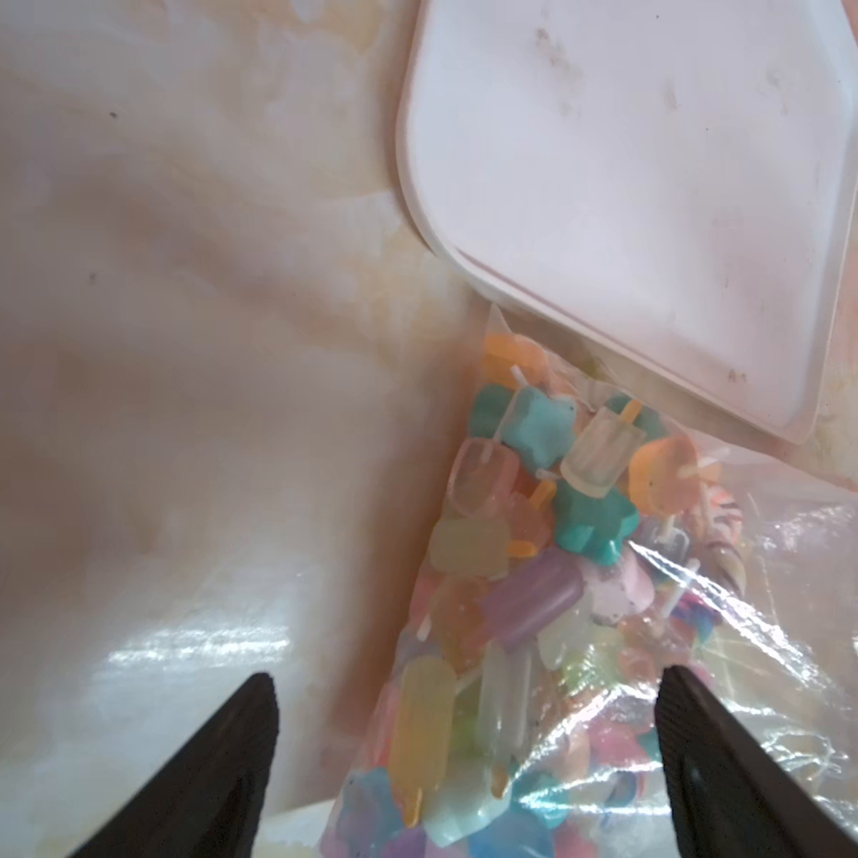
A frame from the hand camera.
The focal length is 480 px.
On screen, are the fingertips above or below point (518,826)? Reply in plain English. The fingertips appear above point (518,826) in the 2D image.
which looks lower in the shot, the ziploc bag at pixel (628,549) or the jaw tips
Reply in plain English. The jaw tips are lower in the shot.
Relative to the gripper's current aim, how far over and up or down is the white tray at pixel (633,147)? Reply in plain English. 7.6 cm to the right and 9.3 cm up in the tool frame.
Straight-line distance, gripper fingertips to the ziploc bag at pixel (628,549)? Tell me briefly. Around 7.2 cm to the ziploc bag at pixel (628,549).
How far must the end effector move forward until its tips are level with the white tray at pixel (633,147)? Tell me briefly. 17.7 cm in the pointing direction.
